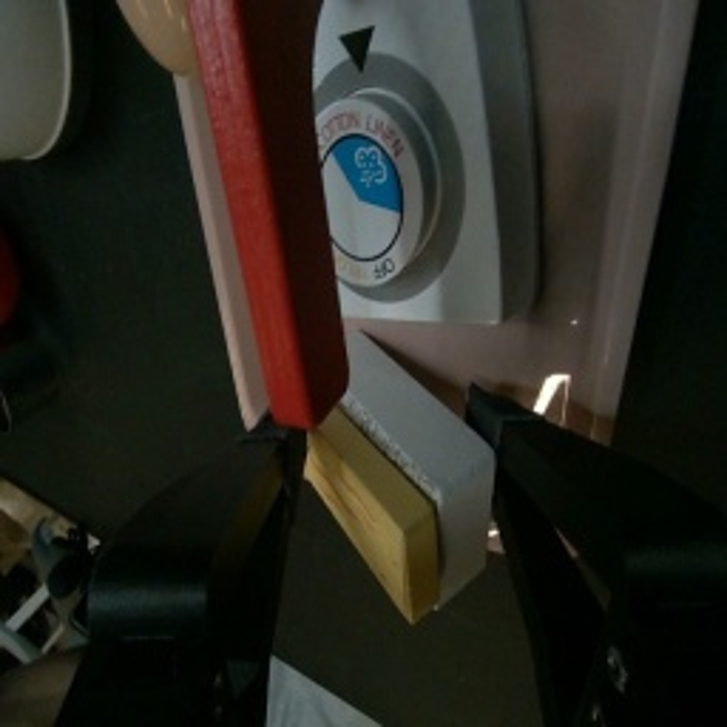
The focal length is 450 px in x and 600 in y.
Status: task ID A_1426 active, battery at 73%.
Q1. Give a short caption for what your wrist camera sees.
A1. Gripper near coloured blocks and a fabric-setting dial

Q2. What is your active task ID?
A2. The active task ID is A_1426.

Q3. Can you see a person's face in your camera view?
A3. No, there isn't one.

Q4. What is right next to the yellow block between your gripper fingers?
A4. A grey block is right next to the yellow one.

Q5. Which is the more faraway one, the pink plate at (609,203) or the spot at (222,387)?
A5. spot at (222,387)

